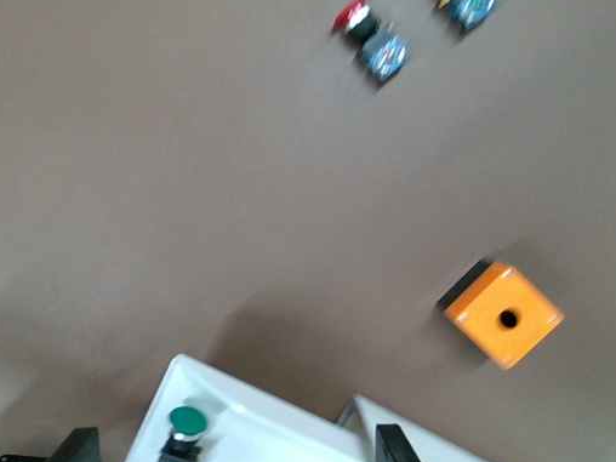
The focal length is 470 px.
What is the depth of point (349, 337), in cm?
53.4
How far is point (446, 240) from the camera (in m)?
0.510
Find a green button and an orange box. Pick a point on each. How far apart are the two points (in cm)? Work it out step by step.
Green button: at (188, 420), depth ≈ 45.0 cm
Orange box: at (492, 304), depth ≈ 45.6 cm
Offset across the image ≈ 31.6 cm
Depth offset = 45.6 - 45.0 = 0.6 cm
Total distance = sqrt(offset across the image^2 + depth offset^2) = sqrt(31.6^2 + 0.6^2) = 31.6 cm
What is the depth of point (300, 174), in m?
0.504
